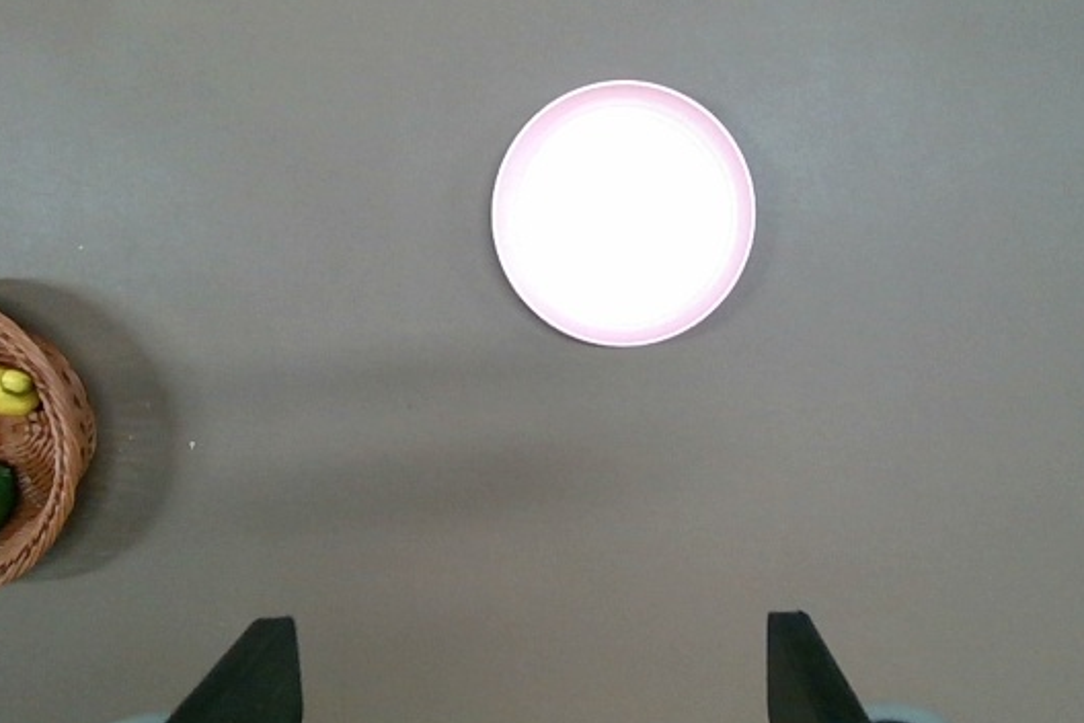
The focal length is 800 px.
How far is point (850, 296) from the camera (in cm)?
61.3
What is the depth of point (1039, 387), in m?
0.62
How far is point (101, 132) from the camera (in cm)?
61.2
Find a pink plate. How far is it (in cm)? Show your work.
Position in the image: (625, 214)
Opposite edges: (623, 81), (623, 346)
Size in the image = 346 - 81 = 265 px
Real size ≈ 19.5 cm
Distance = focal length × real size / size in the image = 800 × 19.5 / 265 = 58.9 cm
